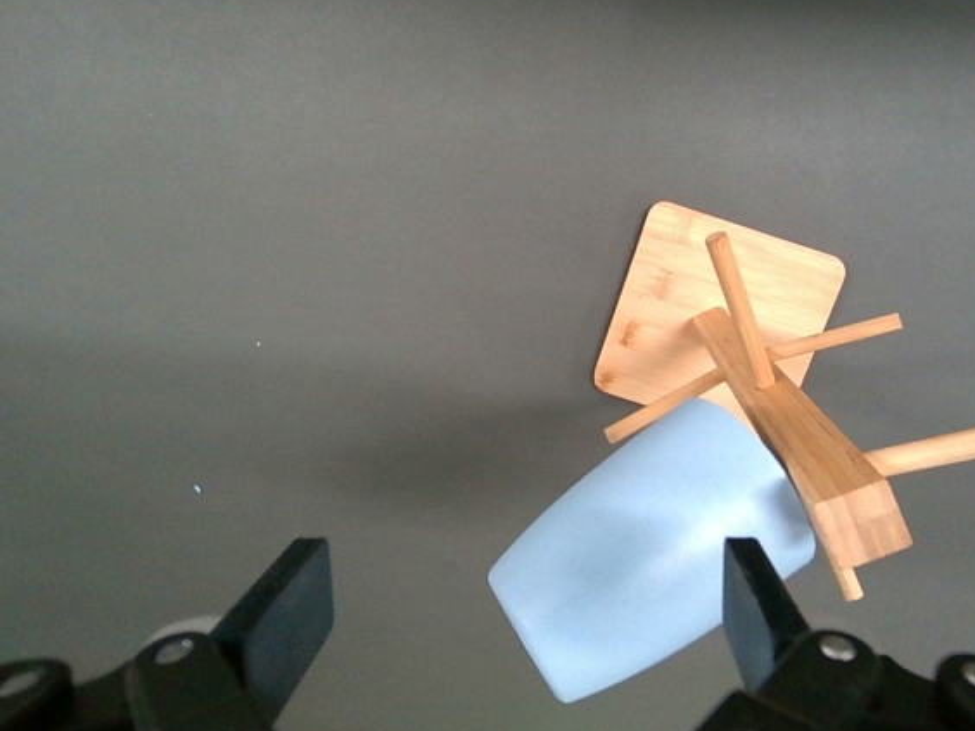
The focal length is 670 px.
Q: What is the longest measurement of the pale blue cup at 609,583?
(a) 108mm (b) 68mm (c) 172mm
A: a
